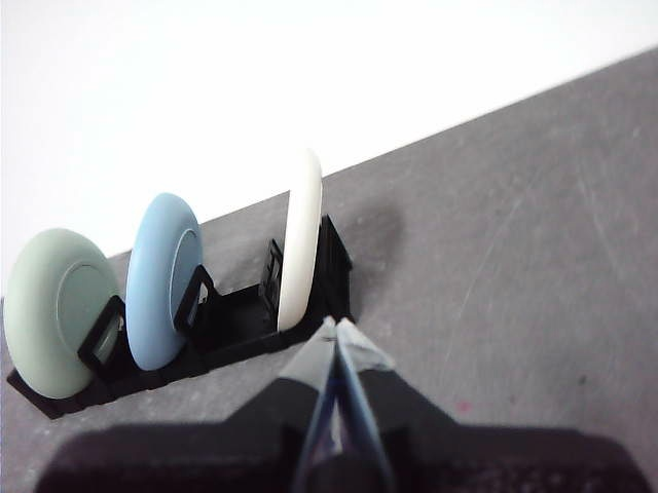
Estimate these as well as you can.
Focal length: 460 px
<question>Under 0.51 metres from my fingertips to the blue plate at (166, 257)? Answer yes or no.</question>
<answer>yes</answer>
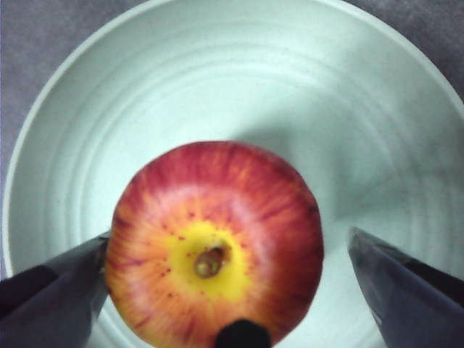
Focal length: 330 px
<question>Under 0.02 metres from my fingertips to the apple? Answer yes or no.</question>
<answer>no</answer>
